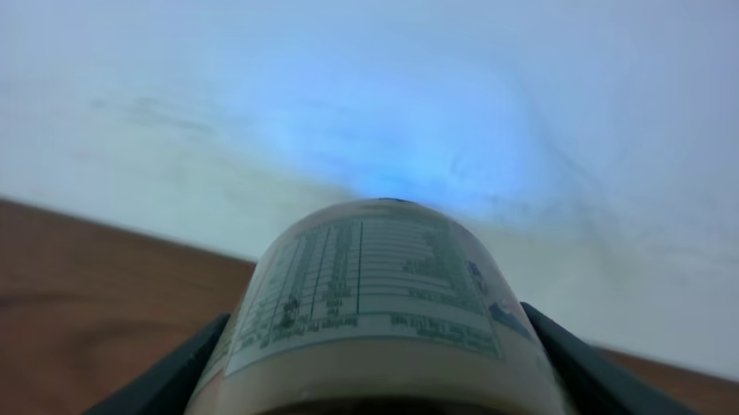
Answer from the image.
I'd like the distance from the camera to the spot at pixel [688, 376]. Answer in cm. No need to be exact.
32 centimetres
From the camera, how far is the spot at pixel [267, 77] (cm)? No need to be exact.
20 centimetres
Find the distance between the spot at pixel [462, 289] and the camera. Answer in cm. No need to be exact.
7 centimetres
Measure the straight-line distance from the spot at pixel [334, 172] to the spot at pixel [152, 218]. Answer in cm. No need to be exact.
18 centimetres
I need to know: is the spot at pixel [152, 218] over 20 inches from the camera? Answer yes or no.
no
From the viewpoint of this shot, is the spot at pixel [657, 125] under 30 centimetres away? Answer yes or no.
yes
